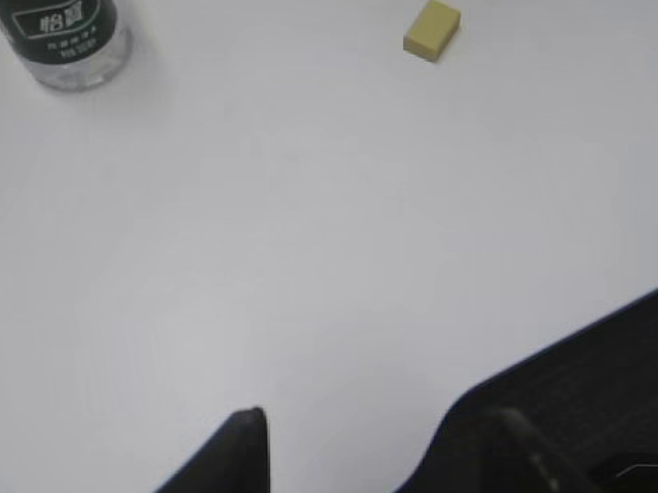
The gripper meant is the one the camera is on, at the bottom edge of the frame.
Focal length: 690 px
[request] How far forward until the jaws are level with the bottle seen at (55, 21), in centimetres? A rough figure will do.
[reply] about 25 cm
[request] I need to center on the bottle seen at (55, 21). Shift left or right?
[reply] left
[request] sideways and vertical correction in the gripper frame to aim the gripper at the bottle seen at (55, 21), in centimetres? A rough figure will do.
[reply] left by 15 cm, up by 7 cm
